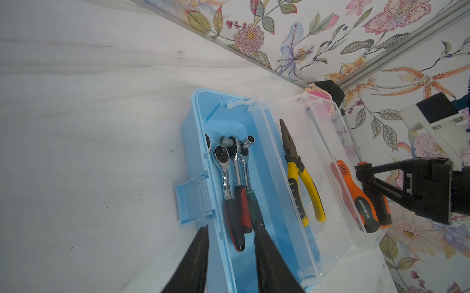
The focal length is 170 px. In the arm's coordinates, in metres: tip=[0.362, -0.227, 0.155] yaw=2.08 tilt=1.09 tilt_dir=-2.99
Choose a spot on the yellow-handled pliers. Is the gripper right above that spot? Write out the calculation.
Yellow-handled pliers: at (296, 168)
Where the gripper would land: (163, 240)
Offset right in the image ≈ 0.158 m
Offset up in the image ≈ 0.090 m
Image right, in the arm's axes = (cos(yaw), sin(yaw)) = (cos(2.08), sin(2.08)) = (-0.487, 0.873)
Image up, in the arm's axes = (-sin(yaw), cos(yaw)) = (-0.873, -0.487)
Move = offset right × image right + offset up × image up = 0.158 × (-0.487, 0.873) + 0.090 × (-0.873, -0.487) = (-0.156, 0.094) m
New position = tip + move = (0.362, -0.227) + (-0.156, 0.094) = (0.206, -0.133) m
Distance to move = √((-0.156)² + 0.094²) = 0.182 m
Lined up (within 0.02 m)? 0.182 ≥ 0.02, so no
